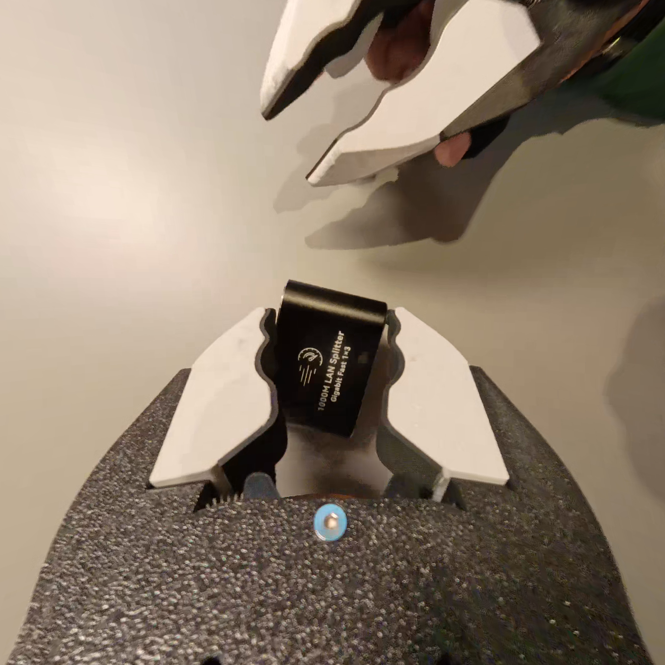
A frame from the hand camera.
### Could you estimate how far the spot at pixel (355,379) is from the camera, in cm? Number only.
13.6

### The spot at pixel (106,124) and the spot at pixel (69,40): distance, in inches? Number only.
2.1

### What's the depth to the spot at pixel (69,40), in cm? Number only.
16.4

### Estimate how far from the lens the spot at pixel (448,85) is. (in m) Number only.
0.103

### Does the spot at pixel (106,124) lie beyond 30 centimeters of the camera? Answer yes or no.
no

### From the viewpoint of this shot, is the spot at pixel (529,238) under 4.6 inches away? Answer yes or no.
no

